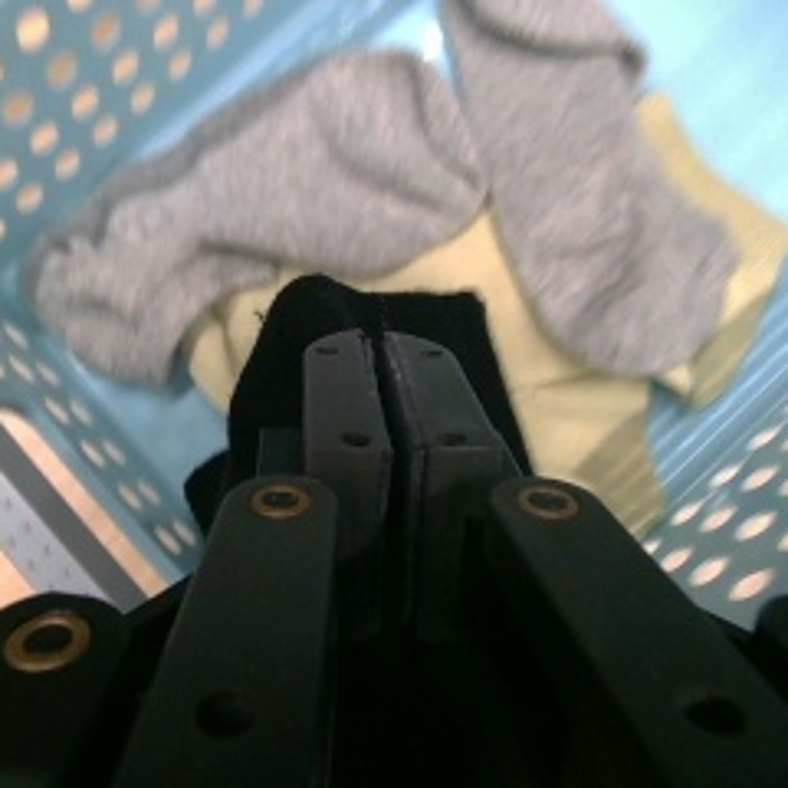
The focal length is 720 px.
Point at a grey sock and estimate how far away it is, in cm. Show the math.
Location: (622, 257)
Edges: (496, 213), (641, 145)
Size in pixels = √((641 - 496)² + (213 - 145)²) = 160 px
True size ≈ 4.4 cm
Depth = focal length × true size / size in pixels = 720 × 4.4 / 160 = 19.8 cm
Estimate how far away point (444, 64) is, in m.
0.230
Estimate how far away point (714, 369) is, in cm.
21.4
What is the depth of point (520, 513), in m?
0.075
